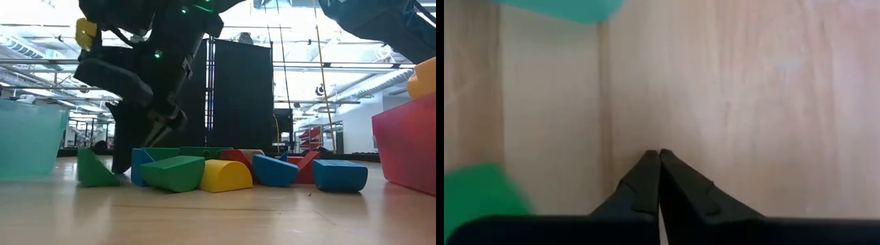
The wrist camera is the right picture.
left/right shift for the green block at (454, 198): 3.4 in left
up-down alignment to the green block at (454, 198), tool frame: 0.6 in down
